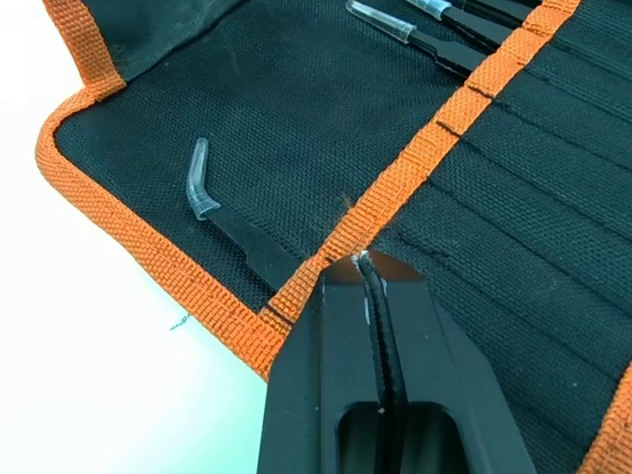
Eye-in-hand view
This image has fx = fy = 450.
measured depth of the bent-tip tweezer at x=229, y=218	12 cm
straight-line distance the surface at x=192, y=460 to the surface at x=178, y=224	6 cm
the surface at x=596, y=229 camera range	10 cm
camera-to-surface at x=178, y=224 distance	12 cm
